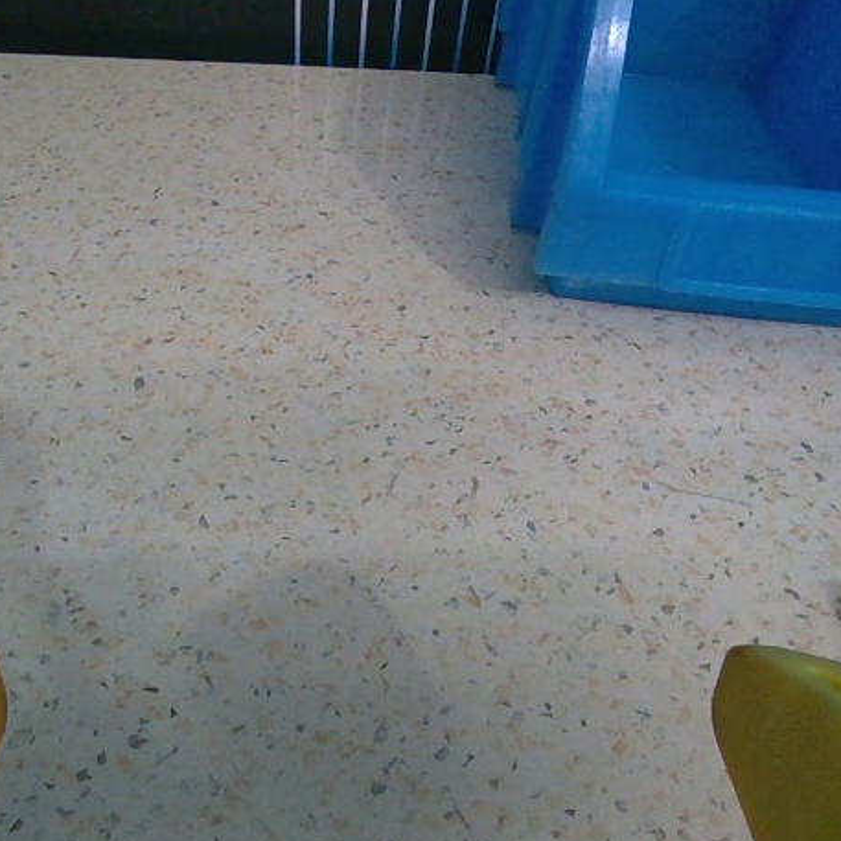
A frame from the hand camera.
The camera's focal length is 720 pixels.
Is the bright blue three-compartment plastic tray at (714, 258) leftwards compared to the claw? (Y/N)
N
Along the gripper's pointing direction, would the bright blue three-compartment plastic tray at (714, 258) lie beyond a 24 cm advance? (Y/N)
N
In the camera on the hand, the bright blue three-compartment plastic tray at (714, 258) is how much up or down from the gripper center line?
1.6 cm up
